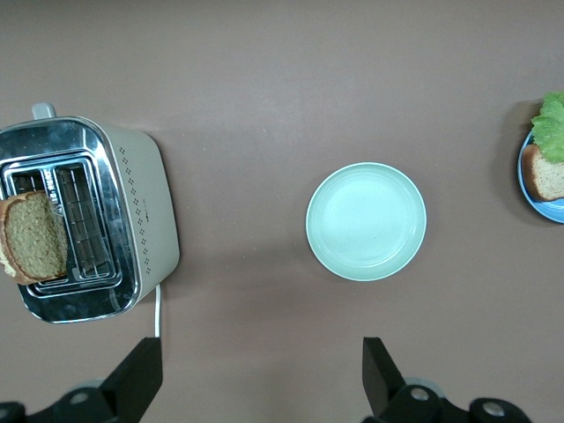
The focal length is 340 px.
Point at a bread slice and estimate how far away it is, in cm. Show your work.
Pixel: (33, 242)
Endpoints: (33, 191), (33, 282)
Size in pixels = 282 − 191 = 91 px
Actual size ≈ 10.6 cm
Depth = focal length × actual size / size in pixels = 340 × 10.6 / 91 = 39.6 cm
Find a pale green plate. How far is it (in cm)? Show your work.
Pixel: (367, 216)
Endpoints: (323, 264), (409, 179)
Size in pixels = √((409 − 323)² + (264 − 179)²) = 121 px
Actual size ≈ 19.9 cm
Depth = focal length × actual size / size in pixels = 340 × 19.9 / 121 = 55.9 cm
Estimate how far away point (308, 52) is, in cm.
54.9
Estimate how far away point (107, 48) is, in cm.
55.2
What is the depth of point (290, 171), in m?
0.58
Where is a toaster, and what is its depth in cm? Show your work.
Pixel: (100, 174)
Endpoints: (69, 116), (109, 316)
Size in pixels = √((109 − 69)² + (316 − 116)²) = 204 px
Actual size ≈ 24.4 cm
Depth = focal length × actual size / size in pixels = 340 × 24.4 / 204 = 40.7 cm
